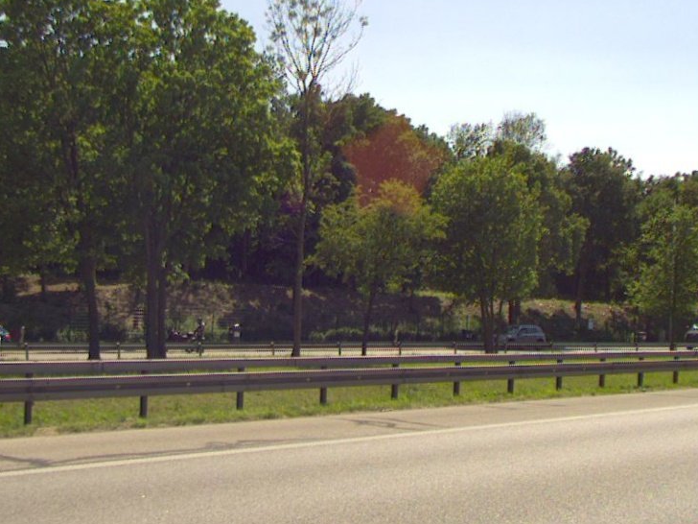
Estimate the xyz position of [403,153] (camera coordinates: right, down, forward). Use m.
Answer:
(4.32, -8.68, 81.29)

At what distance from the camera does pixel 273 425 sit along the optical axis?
14007mm

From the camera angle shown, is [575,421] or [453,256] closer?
[575,421]

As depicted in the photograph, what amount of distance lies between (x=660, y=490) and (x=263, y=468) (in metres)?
3.76

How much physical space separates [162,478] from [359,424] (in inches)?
234

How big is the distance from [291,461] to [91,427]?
160 inches

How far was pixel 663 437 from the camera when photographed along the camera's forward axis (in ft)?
43.5

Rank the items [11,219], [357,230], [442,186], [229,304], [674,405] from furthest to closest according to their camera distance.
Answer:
[229,304] → [442,186] → [357,230] → [11,219] → [674,405]

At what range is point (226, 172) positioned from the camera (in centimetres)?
2748

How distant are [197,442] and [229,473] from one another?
2533mm

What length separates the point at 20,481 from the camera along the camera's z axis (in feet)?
27.9

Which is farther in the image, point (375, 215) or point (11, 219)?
point (375, 215)

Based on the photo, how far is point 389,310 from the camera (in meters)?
77.7

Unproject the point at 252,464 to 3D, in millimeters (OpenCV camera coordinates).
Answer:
(-1027, 2071, 9943)

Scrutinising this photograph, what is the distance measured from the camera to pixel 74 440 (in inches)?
462

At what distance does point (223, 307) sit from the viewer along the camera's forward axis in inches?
2673

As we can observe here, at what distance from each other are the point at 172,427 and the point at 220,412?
1.51 m

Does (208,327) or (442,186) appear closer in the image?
(442,186)

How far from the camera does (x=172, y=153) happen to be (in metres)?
26.7

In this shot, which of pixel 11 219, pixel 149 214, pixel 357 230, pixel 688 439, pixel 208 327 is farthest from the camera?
pixel 208 327

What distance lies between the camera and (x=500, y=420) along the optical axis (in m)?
15.3

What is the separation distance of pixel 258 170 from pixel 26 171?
7755 millimetres

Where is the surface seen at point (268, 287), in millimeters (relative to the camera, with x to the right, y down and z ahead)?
(-6366, 1930, 74275)
